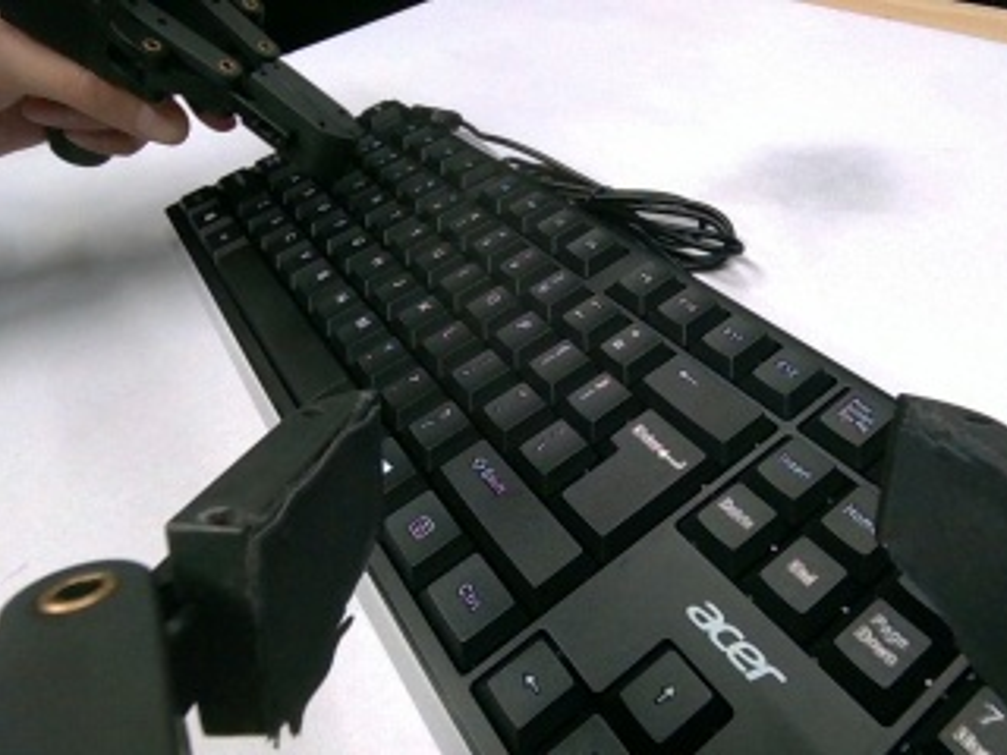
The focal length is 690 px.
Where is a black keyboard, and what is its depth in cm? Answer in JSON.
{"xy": [649, 599], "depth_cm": 14.8}
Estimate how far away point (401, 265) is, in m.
0.250
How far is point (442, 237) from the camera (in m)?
0.261
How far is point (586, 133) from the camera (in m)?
0.342
